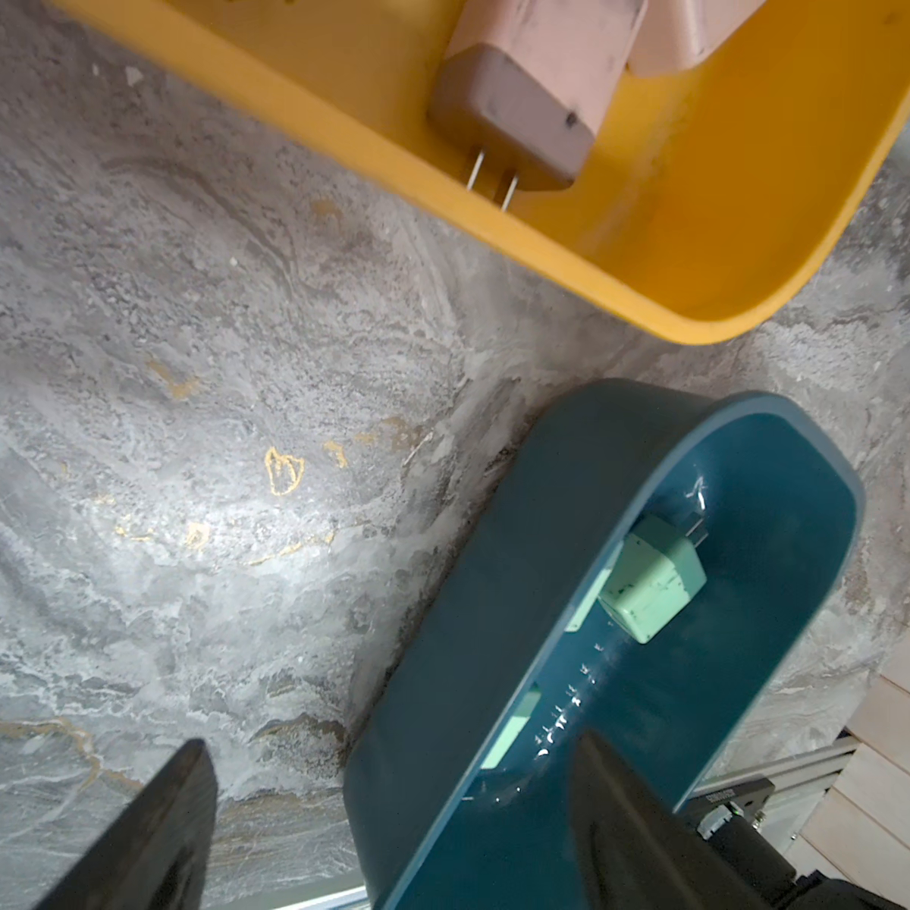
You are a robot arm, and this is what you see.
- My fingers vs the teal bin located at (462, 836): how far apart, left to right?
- 1.4 inches right or so.
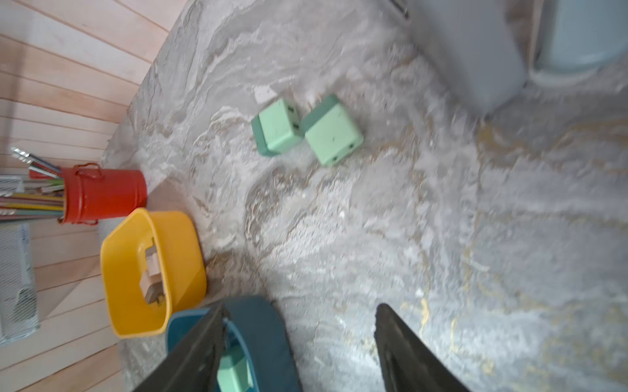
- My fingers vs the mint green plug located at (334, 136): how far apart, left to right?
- 1.0 inches right or so.
